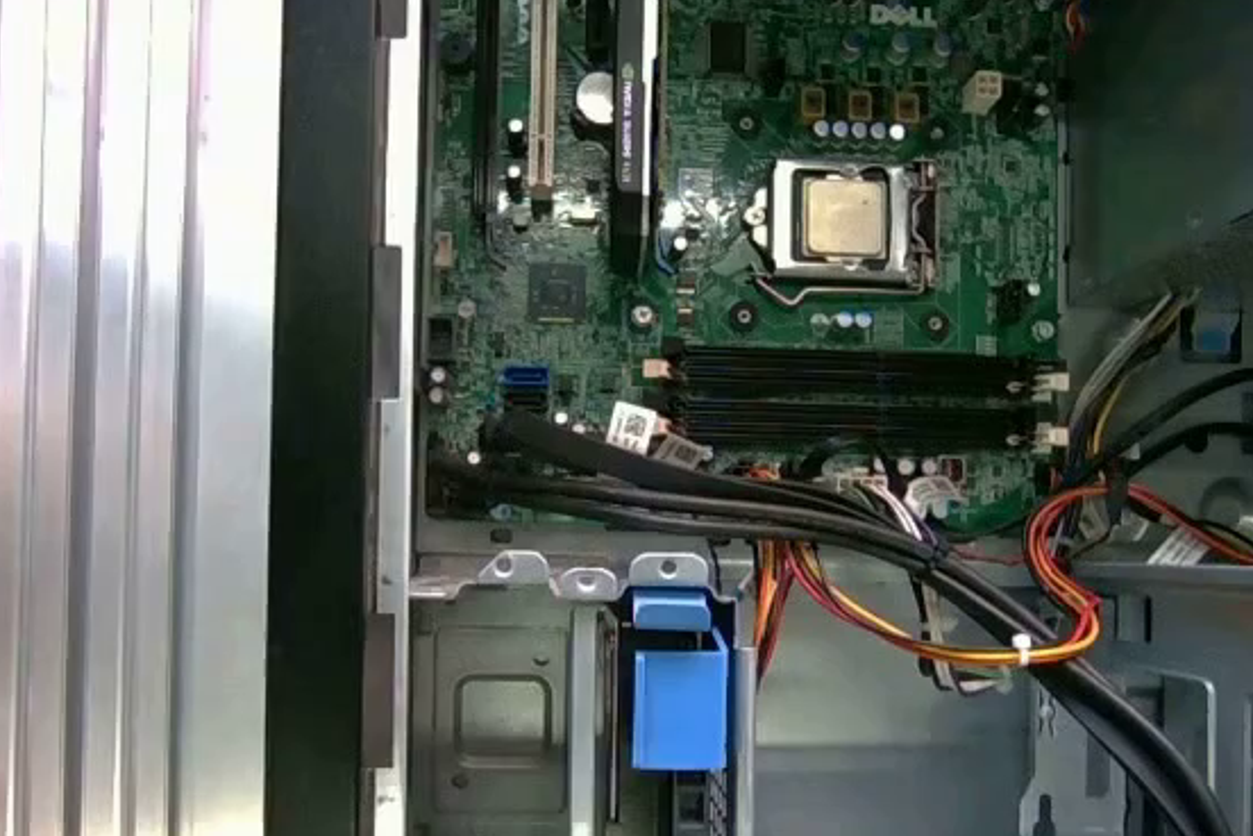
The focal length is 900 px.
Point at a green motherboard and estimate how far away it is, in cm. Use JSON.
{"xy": [931, 87], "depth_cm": 35.0}
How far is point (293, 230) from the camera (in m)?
0.178
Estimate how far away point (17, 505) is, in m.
0.343
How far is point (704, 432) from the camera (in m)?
0.335
